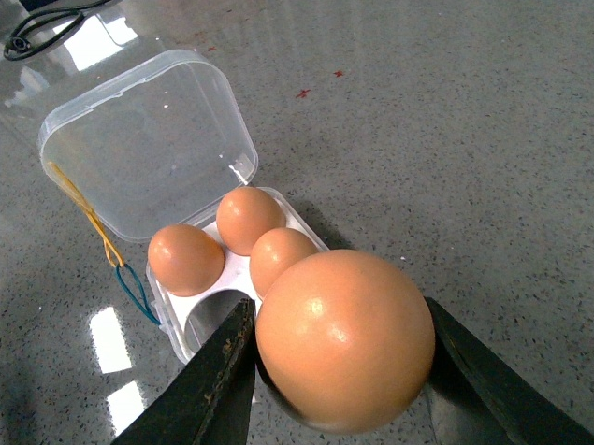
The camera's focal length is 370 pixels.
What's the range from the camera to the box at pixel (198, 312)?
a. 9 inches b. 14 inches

a

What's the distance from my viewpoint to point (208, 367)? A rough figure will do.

3 inches

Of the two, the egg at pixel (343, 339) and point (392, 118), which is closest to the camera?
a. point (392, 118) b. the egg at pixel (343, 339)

b

